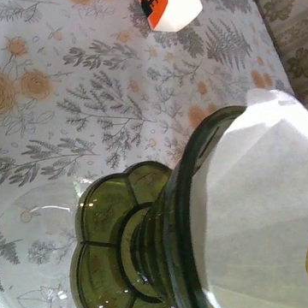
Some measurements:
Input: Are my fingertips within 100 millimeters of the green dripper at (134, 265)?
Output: Yes
